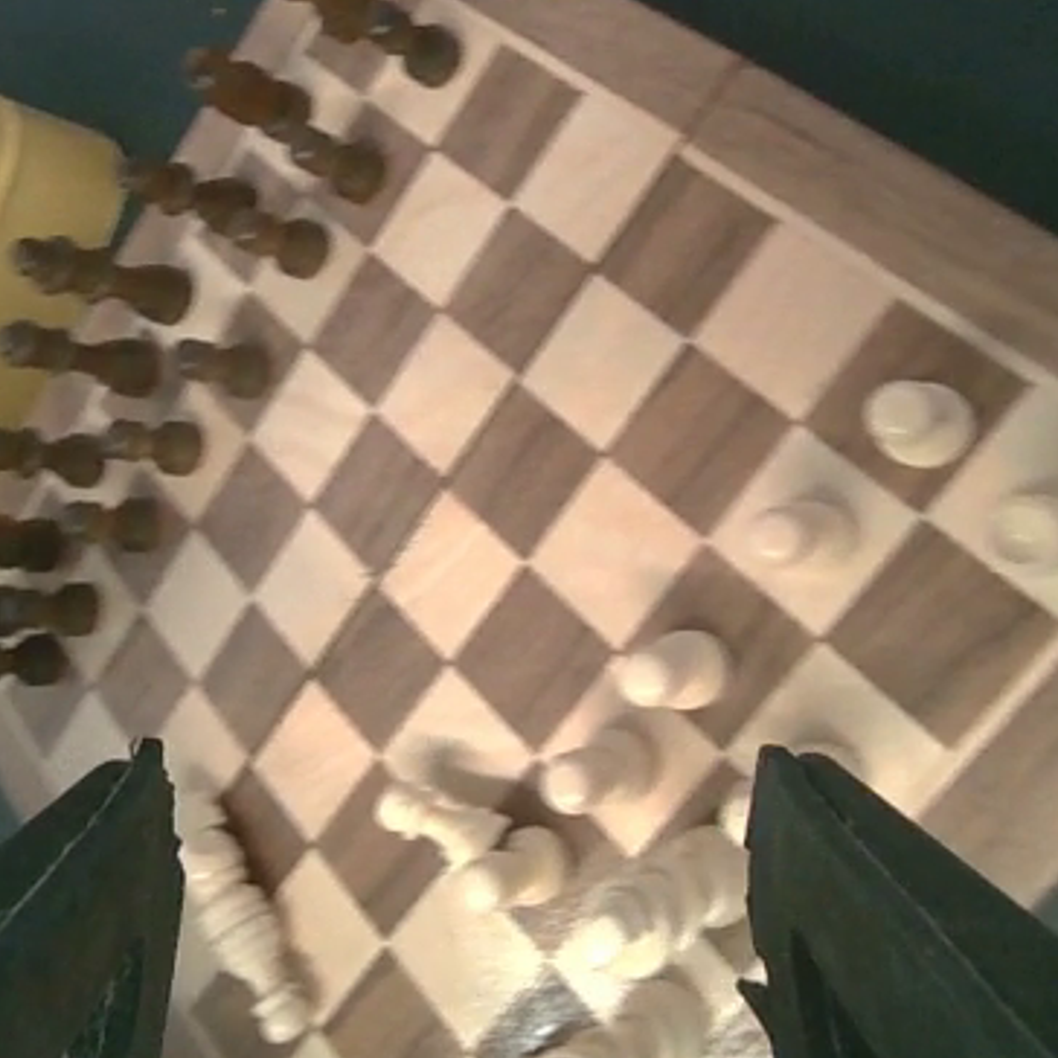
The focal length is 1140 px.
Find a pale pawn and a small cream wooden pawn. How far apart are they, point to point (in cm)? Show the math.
Pale pawn: pixel (678, 675), depth ≈ 21.6 cm
Small cream wooden pawn: pixel (611, 768), depth ≈ 22.5 cm
Gap in the image plane ≈ 2.3 cm
Depth gap = 22.5 - 21.6 = 0.9 cm
Total distance = √(gap in the image plane² + depth gap²) = √(2.3² + 0.9²) = 2.5 cm
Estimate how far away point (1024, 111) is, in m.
0.23
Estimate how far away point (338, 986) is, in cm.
27.1
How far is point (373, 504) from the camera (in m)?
0.28
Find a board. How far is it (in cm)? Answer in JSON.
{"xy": [611, 312], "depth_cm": 25.2}
